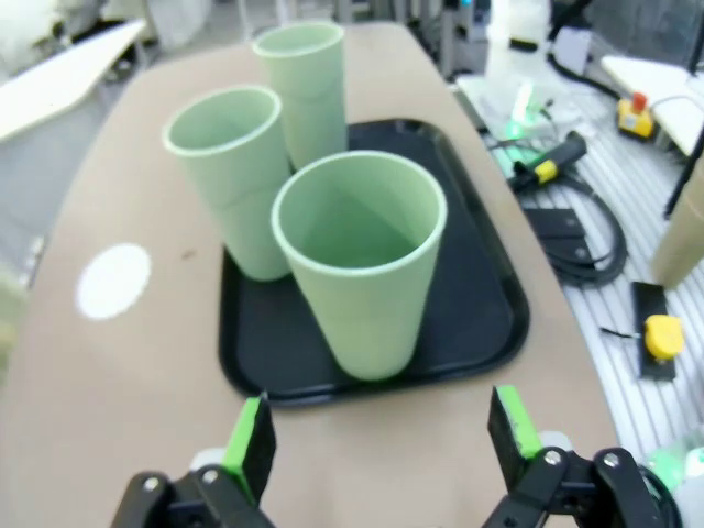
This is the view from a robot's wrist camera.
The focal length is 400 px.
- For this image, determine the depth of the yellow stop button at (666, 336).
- The depth is 40.4 cm.
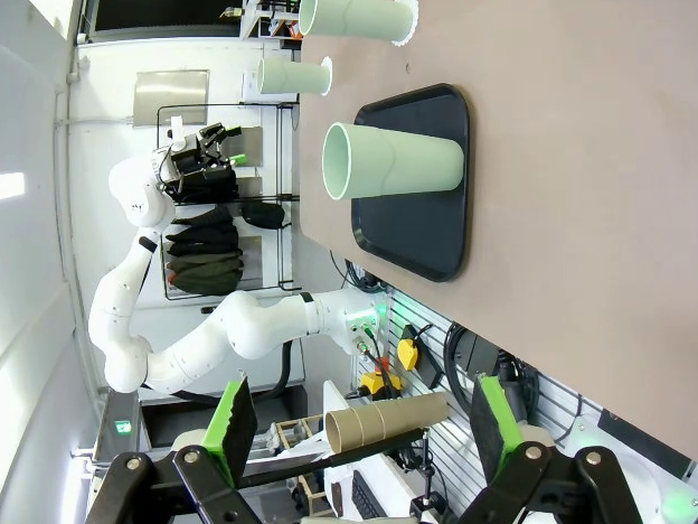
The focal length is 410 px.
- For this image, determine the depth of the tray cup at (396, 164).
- The depth is 43.0 cm.
